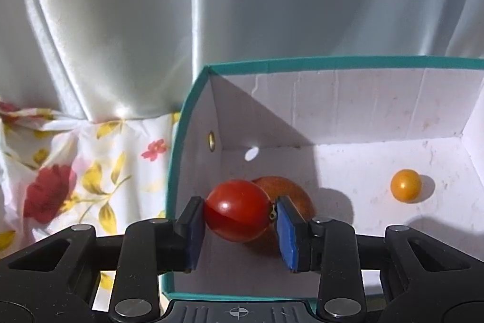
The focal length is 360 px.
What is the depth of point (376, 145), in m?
0.357
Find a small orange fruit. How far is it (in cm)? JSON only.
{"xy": [406, 183], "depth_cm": 28.9}
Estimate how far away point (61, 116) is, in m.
0.419
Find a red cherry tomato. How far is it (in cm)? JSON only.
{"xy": [237, 209], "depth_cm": 13.5}
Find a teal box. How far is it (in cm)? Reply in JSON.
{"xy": [335, 125], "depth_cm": 34.8}
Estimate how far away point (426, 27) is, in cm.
39.5
